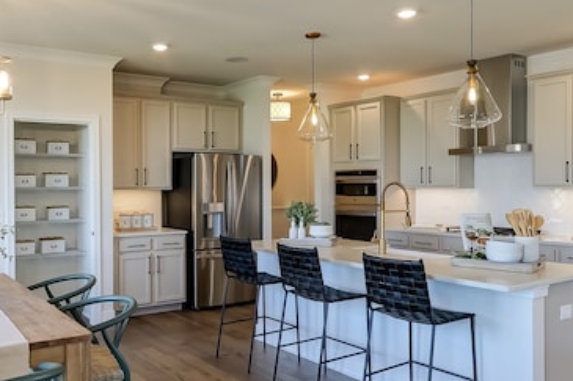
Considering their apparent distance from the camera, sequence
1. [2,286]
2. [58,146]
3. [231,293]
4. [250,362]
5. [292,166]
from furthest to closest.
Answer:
1. [292,166]
2. [231,293]
3. [58,146]
4. [250,362]
5. [2,286]

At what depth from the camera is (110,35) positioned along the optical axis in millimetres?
4675

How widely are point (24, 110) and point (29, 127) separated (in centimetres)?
51

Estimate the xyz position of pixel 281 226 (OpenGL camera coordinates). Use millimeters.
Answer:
(-88, -537, -8535)

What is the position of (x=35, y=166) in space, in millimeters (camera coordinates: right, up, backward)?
(-2493, 236, -5518)

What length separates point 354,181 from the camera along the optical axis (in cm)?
693

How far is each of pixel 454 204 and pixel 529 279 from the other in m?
3.59

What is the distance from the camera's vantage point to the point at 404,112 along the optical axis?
681 cm

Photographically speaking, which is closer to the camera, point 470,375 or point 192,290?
point 470,375

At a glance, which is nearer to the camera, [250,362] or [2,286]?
[2,286]

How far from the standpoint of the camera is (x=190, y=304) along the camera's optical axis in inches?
247

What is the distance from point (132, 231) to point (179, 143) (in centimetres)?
112

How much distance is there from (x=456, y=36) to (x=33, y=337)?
13.9 feet

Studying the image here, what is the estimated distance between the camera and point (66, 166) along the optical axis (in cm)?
570

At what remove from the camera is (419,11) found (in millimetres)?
4369

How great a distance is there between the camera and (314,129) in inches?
184

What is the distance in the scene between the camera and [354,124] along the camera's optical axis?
7000 mm

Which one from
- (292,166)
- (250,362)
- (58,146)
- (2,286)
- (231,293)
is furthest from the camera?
(292,166)

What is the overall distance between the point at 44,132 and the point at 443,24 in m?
3.79

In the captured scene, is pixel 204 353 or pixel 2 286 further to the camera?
pixel 204 353

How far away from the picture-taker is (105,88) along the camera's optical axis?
5526mm

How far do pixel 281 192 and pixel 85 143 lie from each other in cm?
362

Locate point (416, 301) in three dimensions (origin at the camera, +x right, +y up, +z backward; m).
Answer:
(0.68, -0.60, -3.14)
